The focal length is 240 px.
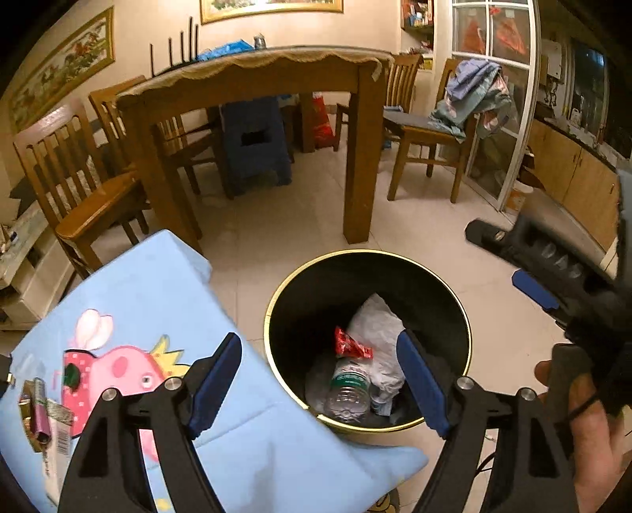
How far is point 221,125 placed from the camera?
1.073 meters

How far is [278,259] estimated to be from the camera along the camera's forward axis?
3.130ft

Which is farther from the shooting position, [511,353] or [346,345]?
[511,353]

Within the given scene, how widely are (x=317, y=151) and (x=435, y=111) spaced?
1040 mm

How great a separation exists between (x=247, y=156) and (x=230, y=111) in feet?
0.917

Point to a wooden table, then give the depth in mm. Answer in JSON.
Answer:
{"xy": [252, 79], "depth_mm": 484}

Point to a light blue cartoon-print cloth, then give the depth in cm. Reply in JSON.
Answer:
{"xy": [166, 299], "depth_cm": 24.4}

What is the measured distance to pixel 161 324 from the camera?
0.220 metres

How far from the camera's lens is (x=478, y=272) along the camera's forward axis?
87.9 cm

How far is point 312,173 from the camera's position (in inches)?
59.46

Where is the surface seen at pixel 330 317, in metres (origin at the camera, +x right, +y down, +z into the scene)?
(0.020, 0.073, 0.380)

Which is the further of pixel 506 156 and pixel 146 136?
pixel 506 156

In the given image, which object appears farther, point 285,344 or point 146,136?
point 146,136

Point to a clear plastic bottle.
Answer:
[348,390]

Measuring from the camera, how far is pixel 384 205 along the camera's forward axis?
120.4 cm

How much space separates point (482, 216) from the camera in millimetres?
1162

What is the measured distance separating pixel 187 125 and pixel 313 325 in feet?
6.630

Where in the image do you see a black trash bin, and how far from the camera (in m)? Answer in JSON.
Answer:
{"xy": [434, 284], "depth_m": 0.295}

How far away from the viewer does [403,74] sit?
1.186m

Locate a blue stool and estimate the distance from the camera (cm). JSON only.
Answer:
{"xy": [257, 142], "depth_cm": 120.2}

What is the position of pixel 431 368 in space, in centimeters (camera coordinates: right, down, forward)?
(4.2, 3.6, 7.7)

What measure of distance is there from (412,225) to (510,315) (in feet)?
2.033

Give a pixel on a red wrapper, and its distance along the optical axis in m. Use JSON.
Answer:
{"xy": [350, 345], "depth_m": 0.354}
